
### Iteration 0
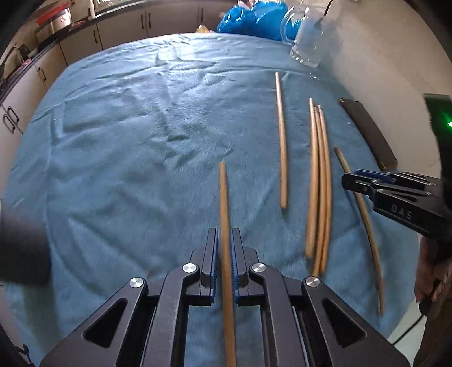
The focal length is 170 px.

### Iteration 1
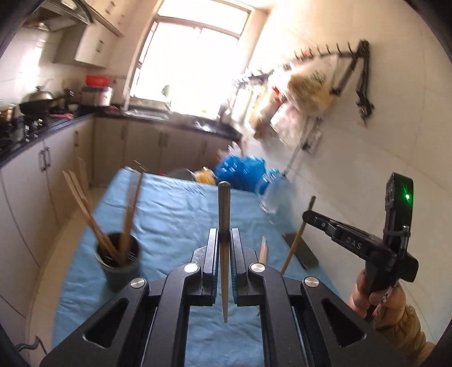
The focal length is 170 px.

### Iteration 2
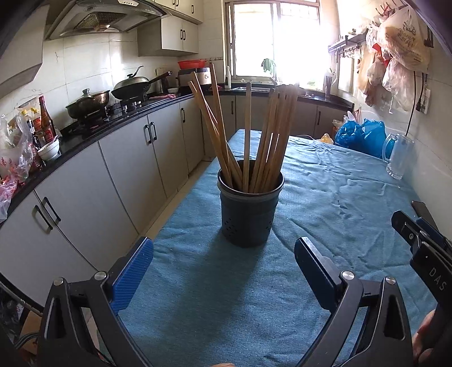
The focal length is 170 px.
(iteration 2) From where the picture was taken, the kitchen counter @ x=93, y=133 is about 0.63 m away.
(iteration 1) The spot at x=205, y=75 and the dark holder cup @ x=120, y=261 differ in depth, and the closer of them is the dark holder cup @ x=120, y=261.
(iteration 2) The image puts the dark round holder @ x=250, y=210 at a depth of 0.19 m.
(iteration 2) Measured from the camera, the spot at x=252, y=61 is 1.67 m away.
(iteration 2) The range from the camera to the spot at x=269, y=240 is 0.25 m.
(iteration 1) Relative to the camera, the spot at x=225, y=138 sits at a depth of 1.61 m.
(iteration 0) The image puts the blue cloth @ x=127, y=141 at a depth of 0.16 m.
